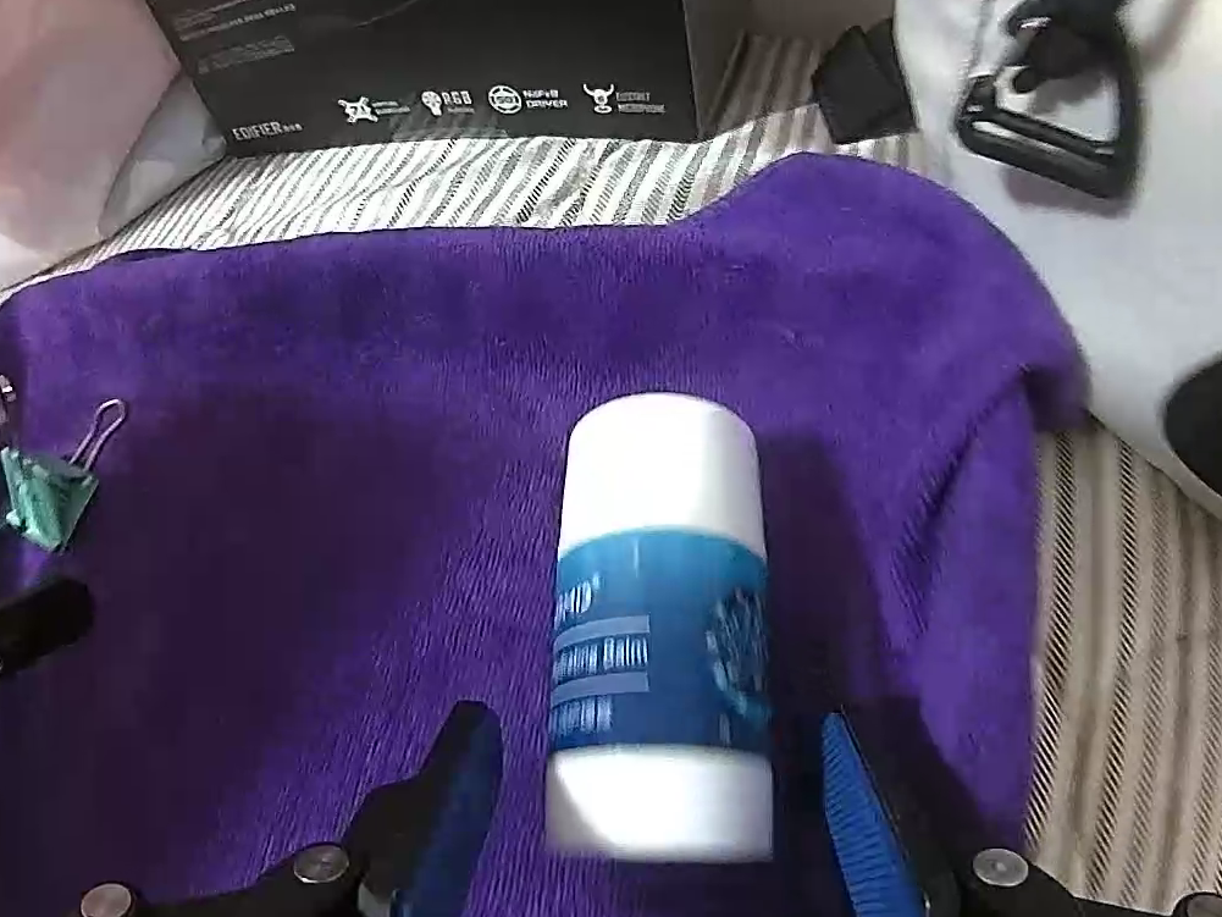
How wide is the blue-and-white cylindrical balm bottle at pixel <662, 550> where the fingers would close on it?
3.3cm

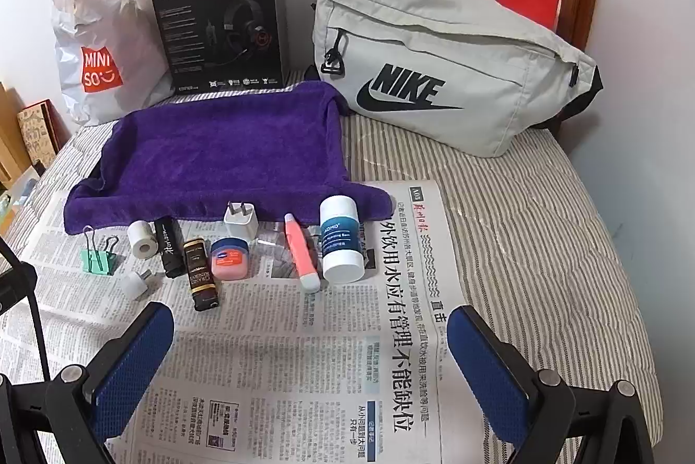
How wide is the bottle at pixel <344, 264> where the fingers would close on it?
3.3cm

